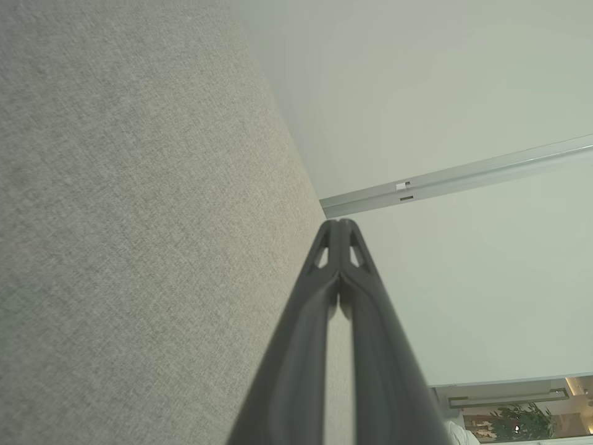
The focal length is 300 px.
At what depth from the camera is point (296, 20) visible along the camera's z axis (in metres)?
0.583

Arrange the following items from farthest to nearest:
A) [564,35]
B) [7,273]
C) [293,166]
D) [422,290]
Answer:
1. [422,290]
2. [564,35]
3. [293,166]
4. [7,273]

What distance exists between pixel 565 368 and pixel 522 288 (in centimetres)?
46.3

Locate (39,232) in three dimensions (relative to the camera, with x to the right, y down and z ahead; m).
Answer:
(-0.108, 0.004, 0.136)

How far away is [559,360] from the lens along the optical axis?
959mm

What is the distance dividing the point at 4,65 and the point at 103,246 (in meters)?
0.088

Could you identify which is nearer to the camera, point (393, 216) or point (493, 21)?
point (493, 21)

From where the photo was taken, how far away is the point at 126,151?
0.582 ft

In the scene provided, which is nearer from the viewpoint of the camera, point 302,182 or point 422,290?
point 302,182

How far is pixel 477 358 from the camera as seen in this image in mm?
1059

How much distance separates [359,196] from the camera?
0.784m

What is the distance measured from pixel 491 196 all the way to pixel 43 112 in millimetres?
821

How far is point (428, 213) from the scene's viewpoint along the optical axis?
77.2 centimetres

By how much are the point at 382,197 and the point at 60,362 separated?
0.728 meters

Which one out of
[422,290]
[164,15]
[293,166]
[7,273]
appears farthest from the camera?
[422,290]

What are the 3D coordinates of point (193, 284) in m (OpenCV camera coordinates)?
(-0.065, 0.040, 0.204)

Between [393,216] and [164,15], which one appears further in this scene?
[393,216]

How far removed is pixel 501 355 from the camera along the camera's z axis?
3.336 feet

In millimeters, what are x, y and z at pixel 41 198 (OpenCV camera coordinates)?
(-110, -10, 138)

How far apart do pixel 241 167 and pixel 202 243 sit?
8.8 cm

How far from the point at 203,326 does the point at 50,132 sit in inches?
5.32

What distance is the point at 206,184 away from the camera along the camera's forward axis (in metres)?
0.232

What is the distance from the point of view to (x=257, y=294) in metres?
0.262
